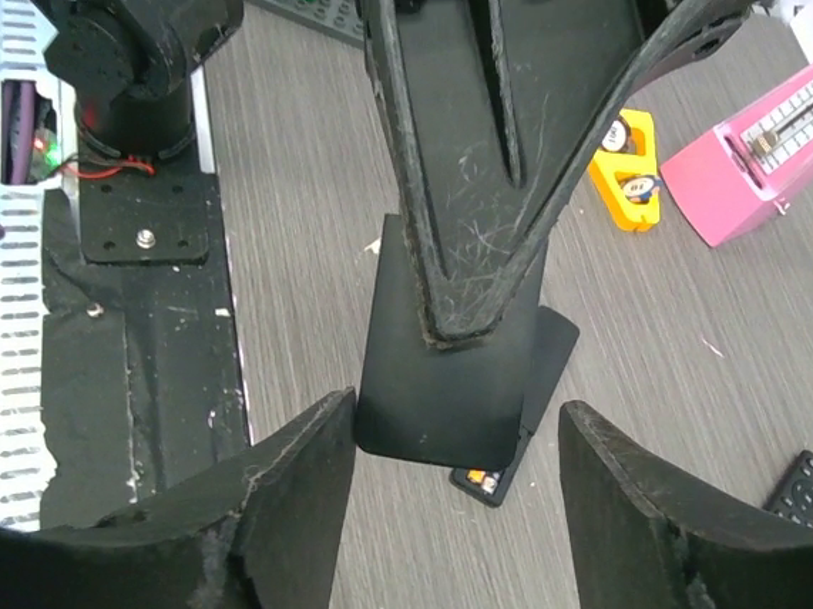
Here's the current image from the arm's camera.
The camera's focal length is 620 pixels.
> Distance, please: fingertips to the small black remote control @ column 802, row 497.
0.433 m
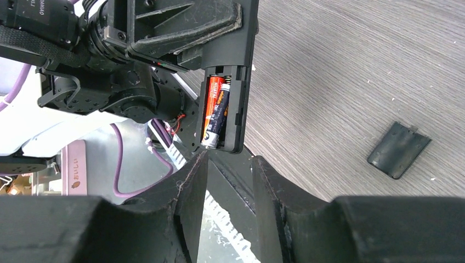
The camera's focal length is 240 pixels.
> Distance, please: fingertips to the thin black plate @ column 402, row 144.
0.224 m
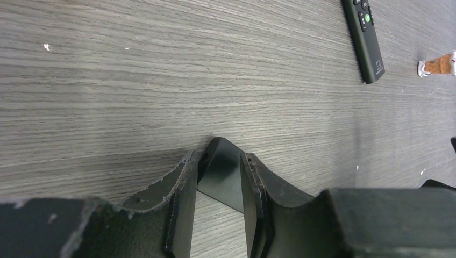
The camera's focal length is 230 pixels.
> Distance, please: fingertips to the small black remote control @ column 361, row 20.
0.229 m
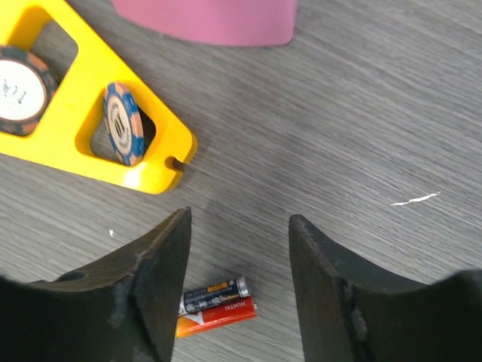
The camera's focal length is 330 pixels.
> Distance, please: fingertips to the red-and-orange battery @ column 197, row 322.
0.058 m
